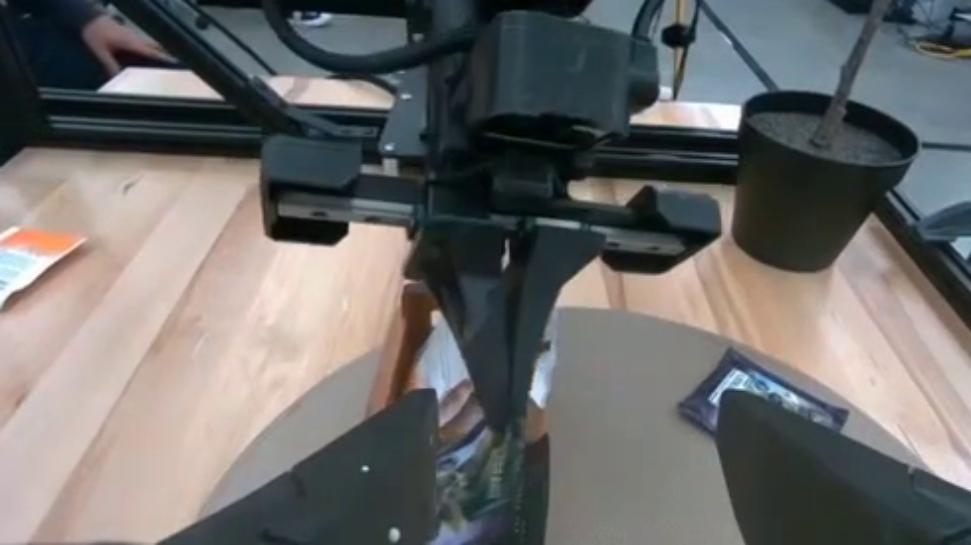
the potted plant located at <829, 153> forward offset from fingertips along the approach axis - 0.350 metres
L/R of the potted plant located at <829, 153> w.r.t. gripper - Right
